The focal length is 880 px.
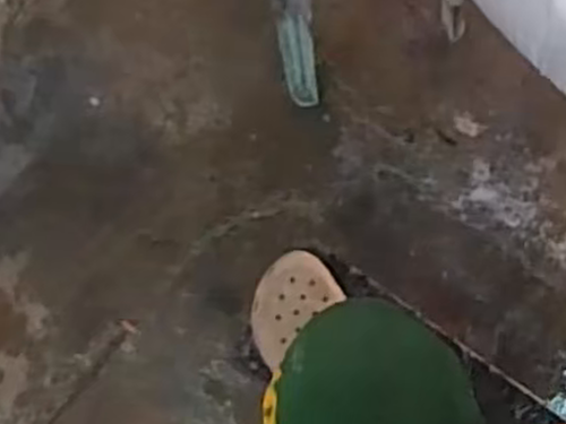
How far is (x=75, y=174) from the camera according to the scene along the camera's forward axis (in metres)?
1.574

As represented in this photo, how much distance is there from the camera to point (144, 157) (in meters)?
1.559

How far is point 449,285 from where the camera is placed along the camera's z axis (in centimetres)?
144.9

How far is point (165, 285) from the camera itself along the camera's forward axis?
1.512 meters

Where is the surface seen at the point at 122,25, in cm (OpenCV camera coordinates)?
(-27.6, -33.1, 161.5)

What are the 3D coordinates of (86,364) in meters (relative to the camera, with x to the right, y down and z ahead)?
(-0.317, 0.254, 1.514)

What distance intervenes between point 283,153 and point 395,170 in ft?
0.647

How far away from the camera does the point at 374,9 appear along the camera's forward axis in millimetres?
1554

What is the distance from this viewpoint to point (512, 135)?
1486 millimetres

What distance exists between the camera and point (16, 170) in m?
1.597

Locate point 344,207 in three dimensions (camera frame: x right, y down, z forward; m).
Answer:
(0.111, -0.008, 1.513)

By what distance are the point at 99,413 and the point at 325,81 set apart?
0.677 metres

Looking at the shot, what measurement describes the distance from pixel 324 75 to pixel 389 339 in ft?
3.648

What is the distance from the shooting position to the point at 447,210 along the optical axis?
148.2cm

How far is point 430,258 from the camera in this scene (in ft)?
4.830
